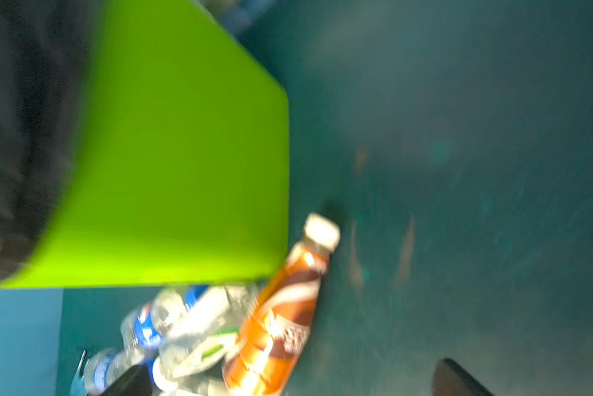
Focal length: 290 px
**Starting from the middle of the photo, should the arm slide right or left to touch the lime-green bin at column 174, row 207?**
left

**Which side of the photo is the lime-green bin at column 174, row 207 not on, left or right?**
right

